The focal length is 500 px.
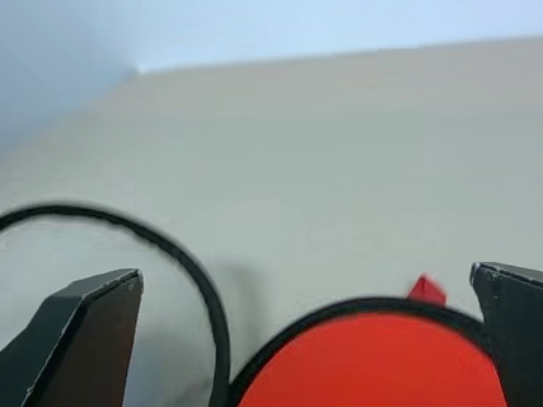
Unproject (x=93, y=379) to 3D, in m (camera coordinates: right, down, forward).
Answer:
(-0.027, 0.026, 0.072)

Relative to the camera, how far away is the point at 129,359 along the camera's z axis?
0.091m

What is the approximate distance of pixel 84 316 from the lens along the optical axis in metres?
0.071

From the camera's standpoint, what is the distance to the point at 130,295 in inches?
3.63

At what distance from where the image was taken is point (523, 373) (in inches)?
3.30

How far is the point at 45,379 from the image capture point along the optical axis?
0.060 metres

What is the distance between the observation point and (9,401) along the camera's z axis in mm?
56

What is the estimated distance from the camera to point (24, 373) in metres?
0.060

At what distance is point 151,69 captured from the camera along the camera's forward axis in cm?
88.0

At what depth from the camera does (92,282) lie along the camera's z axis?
0.085 m
